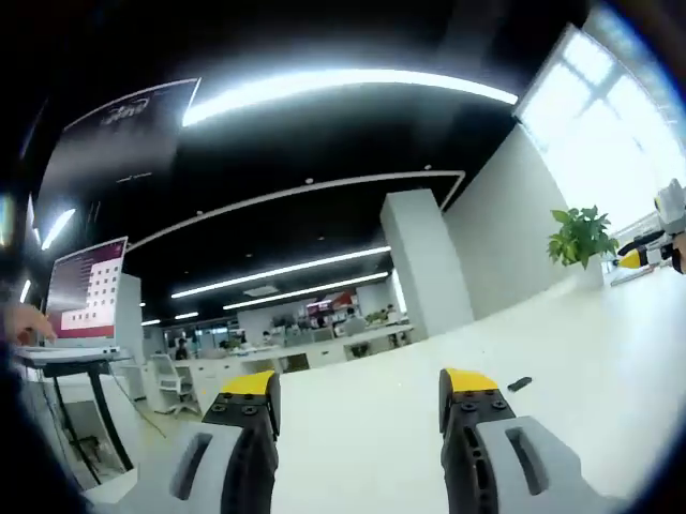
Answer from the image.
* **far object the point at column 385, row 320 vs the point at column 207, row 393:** point at column 385, row 320
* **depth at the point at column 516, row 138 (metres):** 1.77
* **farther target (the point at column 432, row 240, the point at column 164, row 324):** point at column 164, row 324
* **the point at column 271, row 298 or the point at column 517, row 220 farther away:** point at column 271, row 298
